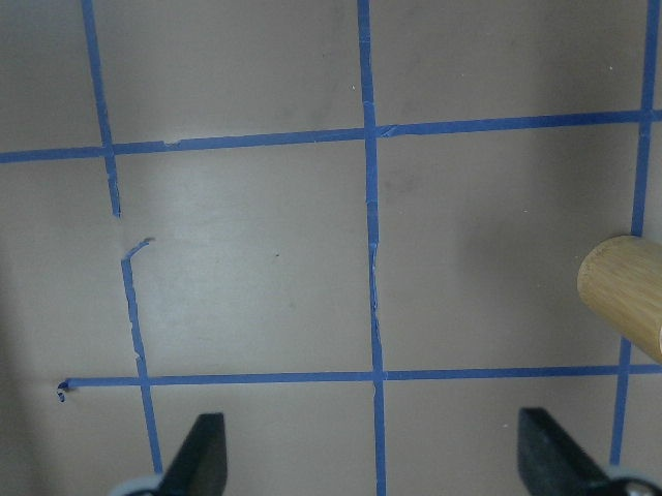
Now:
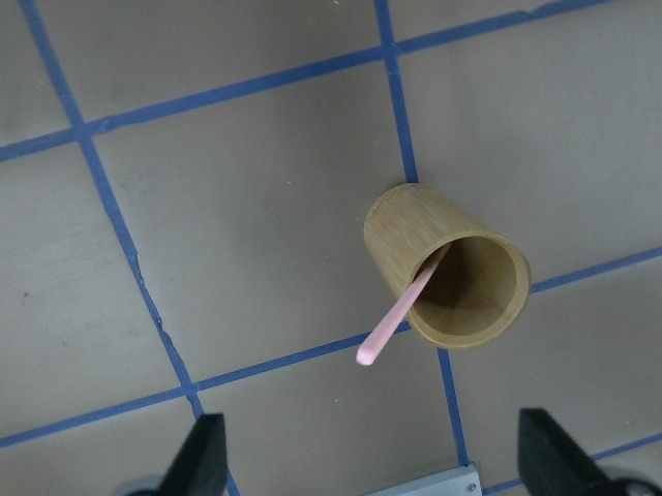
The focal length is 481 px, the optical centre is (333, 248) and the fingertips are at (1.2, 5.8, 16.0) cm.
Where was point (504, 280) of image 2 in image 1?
out of view
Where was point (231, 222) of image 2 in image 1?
[464, 234]
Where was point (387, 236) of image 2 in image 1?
[627, 273]
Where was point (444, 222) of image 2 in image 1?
out of view
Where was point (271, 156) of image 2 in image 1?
[517, 185]
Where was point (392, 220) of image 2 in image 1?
[632, 261]
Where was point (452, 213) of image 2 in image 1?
out of view
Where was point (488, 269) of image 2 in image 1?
out of view
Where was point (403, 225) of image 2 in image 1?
[652, 266]
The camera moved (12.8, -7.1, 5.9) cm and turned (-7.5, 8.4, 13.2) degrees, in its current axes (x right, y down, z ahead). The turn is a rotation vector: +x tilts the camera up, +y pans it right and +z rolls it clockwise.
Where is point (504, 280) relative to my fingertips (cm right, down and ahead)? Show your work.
In image 1: out of view, so can't triangulate
Depth by eye ≈ 32.2 cm
Right of the camera = (x - centre x) · depth / focal length = (504 - 333) · 32.2 / 481 = 11.4 cm
Down from the camera = (y - centre y) · depth / focal length = (280 - 248) · 32.2 / 481 = 2.1 cm
Offset = (right, down, depth) - fingertips = (11.4, 2.1, 32.2) - (1.2, 5.8, 16.0) = (10.2, -3.7, 16.2) cm
Between the fingers? no
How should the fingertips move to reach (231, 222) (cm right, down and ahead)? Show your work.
In image 1: (464, 234)
Lens distortion: small
Without the rotation = (464, 234) rotated by (7.5, -8.4, -13.2) degrees = (379, 151)
Disparity in x = 379 - 231 = 148 px
Pixels from centre = 379 - 333 = 46 px
Depth = (focal length · move right - pixels from centre · move ahead) / disparity = (481 · 12.8 - 46 · 5.9) / 148 = (6156.8 - 271.4) / 148 = 5885.4 / 148 = 39.8 cm
Right of the camera = (x - centre x) · depth / focal length = (231 - 333) · 39.8 / 481 = -8.4 cm
Down from the camera = (y - centre y) · depth / focal length = (222 - 248) · 39.8 / 481 = -2.2 cm
Offset = (right, down, depth) - fingertips = (-8.4, -2.2, 39.8) - (1.2, 5.8, 16.0) = (-9.6, -8.0, 23.8) cm
Between the fingers? no
